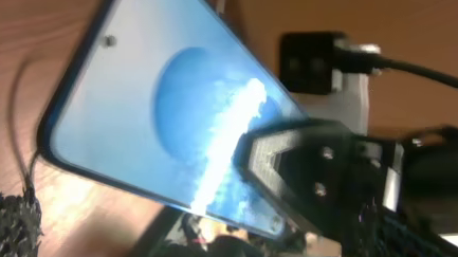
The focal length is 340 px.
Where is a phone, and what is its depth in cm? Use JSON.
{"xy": [166, 90], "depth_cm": 12.0}
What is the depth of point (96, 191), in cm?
43.3
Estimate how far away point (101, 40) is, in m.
0.098
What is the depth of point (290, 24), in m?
0.809
